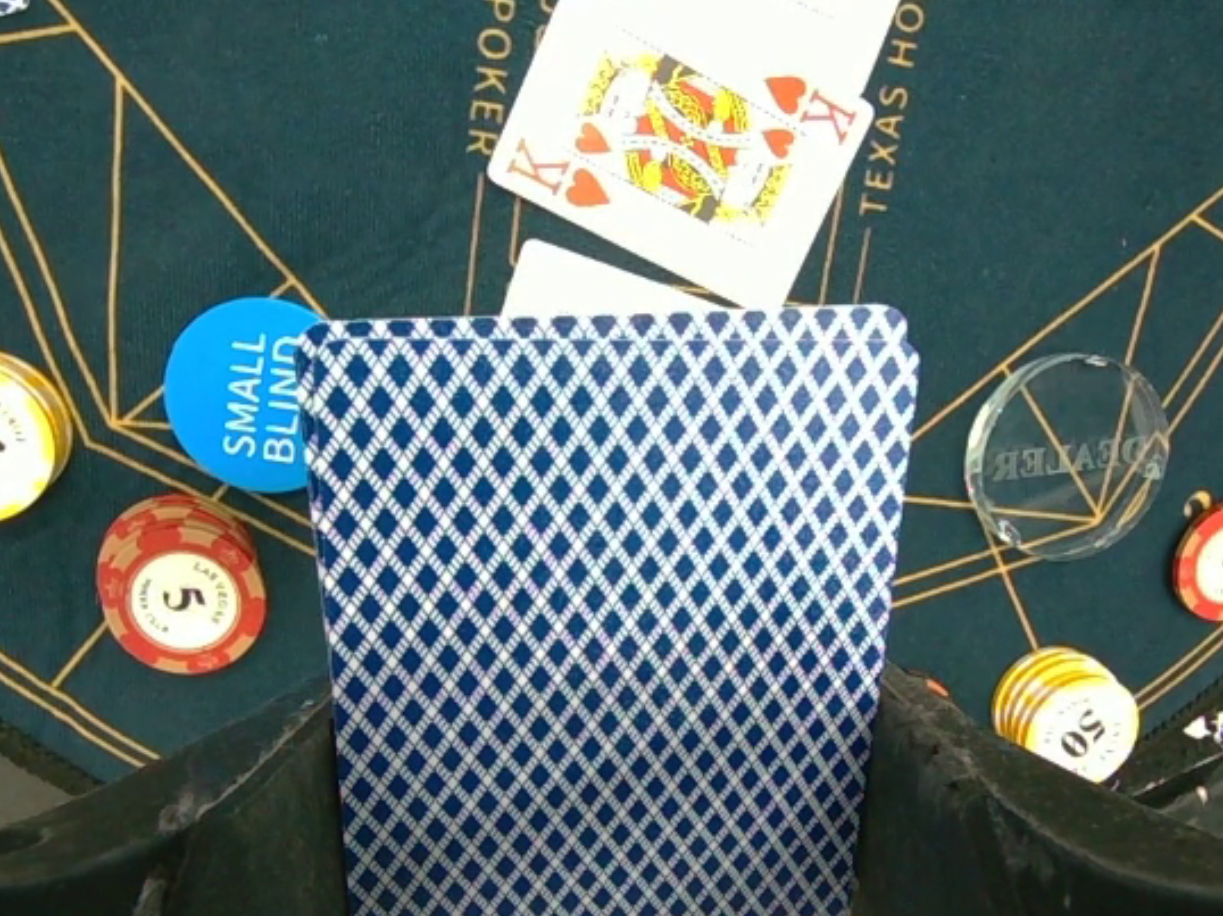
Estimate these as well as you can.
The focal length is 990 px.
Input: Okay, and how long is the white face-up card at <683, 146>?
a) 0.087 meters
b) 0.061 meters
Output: a)
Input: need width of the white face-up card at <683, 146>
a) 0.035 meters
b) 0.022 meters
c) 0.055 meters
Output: c)
